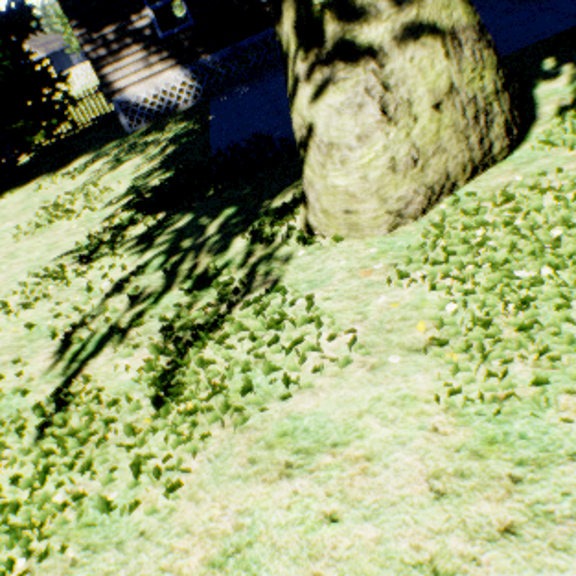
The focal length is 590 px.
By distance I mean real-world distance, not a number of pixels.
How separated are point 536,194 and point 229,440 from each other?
11.1ft

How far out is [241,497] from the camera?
356 cm

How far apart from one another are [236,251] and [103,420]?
8.84ft

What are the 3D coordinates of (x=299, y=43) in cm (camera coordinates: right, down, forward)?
(10, -243, 582)

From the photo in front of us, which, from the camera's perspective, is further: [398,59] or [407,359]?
[398,59]

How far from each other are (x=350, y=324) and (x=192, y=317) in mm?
1826

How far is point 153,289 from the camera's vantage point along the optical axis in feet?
22.1

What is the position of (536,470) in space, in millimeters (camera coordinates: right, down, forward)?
(1240, 910, 2985)

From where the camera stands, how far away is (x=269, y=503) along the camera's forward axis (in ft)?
11.3

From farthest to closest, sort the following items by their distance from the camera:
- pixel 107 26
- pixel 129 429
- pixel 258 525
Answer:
1. pixel 107 26
2. pixel 129 429
3. pixel 258 525

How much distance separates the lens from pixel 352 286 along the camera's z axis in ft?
16.9

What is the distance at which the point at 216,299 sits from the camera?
233 inches

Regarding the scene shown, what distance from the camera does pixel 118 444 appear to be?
4.41 m

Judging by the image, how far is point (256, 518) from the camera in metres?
3.39

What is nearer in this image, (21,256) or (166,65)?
(21,256)

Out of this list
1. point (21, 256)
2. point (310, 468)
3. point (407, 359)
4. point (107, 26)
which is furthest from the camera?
point (107, 26)

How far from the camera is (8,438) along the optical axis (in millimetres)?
5152

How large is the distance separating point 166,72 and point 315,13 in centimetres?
1220

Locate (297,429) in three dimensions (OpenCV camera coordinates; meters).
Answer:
(0.06, 0.93, 3.88)

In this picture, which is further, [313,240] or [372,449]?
[313,240]

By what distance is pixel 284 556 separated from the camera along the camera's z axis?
310 centimetres

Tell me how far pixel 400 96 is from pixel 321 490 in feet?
12.5

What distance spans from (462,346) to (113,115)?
788 inches
